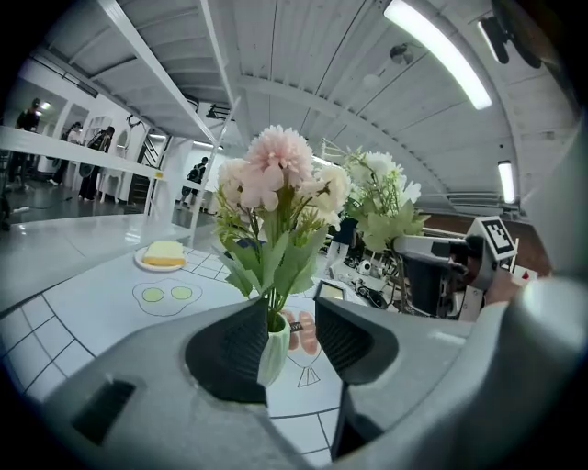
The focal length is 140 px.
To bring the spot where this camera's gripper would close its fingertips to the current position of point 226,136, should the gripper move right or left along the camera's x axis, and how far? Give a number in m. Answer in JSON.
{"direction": "left", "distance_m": 2.087}

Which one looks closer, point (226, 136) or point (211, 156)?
point (211, 156)

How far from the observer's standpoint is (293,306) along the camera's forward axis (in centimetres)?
34.4

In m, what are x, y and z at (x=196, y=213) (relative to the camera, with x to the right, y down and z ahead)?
(-0.917, -0.176, 1.149)

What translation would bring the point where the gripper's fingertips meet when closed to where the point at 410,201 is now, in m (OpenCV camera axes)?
(0.171, -0.100, 0.064)

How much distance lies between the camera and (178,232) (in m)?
0.965

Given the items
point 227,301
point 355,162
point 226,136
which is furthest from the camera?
point 226,136

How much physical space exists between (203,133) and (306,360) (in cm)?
137.1

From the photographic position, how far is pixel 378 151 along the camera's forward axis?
242.4 centimetres

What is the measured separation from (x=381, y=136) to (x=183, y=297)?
300.6 centimetres

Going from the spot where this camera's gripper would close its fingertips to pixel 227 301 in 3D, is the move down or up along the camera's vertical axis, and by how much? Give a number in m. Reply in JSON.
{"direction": "down", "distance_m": 0.108}

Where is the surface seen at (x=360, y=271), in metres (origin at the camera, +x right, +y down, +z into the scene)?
(1.986, 1.163, 3.785)

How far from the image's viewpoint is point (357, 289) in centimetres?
246.5

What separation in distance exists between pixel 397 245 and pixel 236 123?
139.54 inches

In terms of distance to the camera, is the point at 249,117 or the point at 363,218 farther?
the point at 249,117

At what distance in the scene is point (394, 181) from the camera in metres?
0.210

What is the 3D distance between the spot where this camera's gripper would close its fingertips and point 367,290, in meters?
2.707

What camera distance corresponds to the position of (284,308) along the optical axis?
322mm

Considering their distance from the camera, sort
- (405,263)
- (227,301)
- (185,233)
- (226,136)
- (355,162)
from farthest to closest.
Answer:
(226,136) → (185,233) → (227,301) → (355,162) → (405,263)

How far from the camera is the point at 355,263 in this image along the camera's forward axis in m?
4.115

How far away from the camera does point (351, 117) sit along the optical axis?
5.732 ft

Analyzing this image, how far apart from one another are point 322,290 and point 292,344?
262mm

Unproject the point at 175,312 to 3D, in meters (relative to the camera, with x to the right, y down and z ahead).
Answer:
(-0.223, 0.153, 0.194)

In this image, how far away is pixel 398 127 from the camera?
159.0cm

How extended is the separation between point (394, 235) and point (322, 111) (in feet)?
7.792

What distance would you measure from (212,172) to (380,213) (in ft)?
17.094

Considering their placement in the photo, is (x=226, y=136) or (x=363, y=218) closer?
(x=363, y=218)
